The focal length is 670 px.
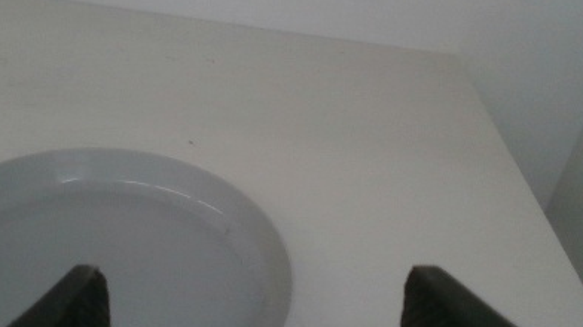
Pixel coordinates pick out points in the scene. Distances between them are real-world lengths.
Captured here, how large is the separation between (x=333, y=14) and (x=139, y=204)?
323mm

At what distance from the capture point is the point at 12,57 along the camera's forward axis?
49.3 cm

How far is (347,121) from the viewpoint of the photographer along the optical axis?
1.667ft

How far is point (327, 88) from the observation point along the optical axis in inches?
21.62

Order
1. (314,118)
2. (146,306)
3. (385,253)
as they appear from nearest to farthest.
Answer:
(146,306) < (385,253) < (314,118)

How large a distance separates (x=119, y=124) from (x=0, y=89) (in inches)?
3.55

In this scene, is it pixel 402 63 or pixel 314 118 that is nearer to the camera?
pixel 314 118

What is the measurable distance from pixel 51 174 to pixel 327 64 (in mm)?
290

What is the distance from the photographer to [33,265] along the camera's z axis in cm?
32.2

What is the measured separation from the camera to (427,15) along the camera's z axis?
632mm

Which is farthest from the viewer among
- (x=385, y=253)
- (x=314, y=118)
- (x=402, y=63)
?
(x=402, y=63)

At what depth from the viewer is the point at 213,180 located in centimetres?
38.5

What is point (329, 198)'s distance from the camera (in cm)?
42.3

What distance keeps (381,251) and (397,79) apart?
0.235 m

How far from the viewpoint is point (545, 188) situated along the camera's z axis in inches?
29.52

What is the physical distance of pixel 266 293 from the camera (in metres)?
0.335

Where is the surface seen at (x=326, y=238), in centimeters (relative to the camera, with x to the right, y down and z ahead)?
(2.0, 4.3, 38.9)

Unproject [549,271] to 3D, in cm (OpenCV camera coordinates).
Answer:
(14.7, 6.1, 40.7)

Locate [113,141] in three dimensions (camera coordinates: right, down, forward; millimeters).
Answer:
(-115, -14, 427)

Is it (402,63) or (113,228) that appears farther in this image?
(402,63)

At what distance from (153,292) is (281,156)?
0.155m

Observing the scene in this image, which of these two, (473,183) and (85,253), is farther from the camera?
(473,183)

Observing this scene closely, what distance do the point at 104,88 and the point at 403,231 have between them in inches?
9.24
